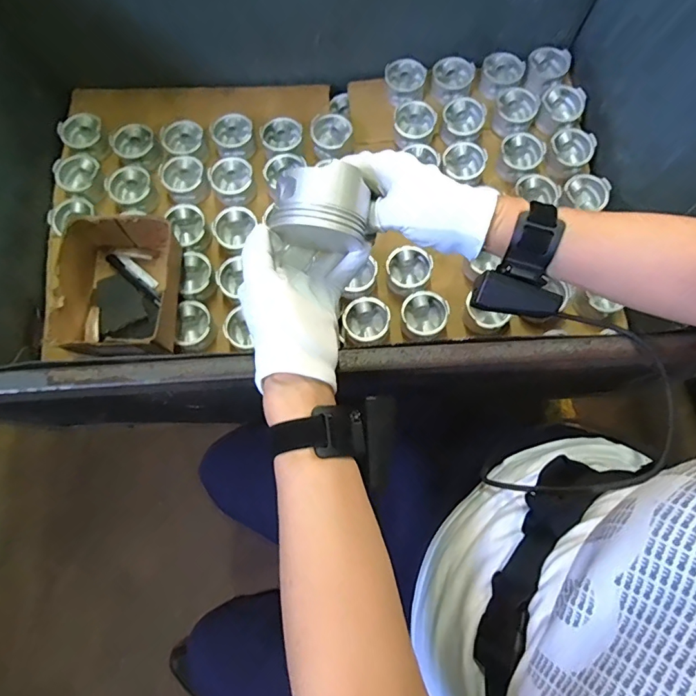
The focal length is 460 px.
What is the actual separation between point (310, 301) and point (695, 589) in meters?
0.287

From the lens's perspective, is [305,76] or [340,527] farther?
[305,76]

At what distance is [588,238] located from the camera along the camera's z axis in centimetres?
35.9

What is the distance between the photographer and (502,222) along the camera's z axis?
37.0 centimetres

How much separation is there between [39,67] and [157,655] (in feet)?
3.779

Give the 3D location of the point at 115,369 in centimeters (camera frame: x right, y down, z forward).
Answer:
(-19.6, 1.8, 38.7)

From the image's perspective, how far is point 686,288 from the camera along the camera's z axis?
34.5cm

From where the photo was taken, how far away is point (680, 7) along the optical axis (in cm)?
65.2

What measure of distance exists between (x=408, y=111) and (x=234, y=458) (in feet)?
2.303

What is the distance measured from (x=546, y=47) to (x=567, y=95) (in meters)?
0.109

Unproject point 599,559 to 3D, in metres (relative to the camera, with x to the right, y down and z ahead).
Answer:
(0.117, 0.099, 0.214)

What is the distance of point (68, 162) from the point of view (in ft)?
2.724

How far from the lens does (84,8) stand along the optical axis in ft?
2.507

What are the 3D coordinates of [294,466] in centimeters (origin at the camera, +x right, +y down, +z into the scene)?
(-3.6, 7.9, 30.5)

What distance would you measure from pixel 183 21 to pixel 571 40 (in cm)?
72.0

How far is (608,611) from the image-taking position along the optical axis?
0.199 m

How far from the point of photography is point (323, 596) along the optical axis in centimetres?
27.2

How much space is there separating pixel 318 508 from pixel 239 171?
2.383ft

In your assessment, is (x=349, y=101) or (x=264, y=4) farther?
(x=349, y=101)

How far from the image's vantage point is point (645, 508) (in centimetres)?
20.9

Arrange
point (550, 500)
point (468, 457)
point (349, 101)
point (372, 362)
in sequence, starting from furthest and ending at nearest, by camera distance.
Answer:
1. point (349, 101)
2. point (468, 457)
3. point (372, 362)
4. point (550, 500)

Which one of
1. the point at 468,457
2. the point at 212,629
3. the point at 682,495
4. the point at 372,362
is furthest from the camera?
the point at 212,629

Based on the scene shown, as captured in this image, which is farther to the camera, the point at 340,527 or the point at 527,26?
the point at 527,26
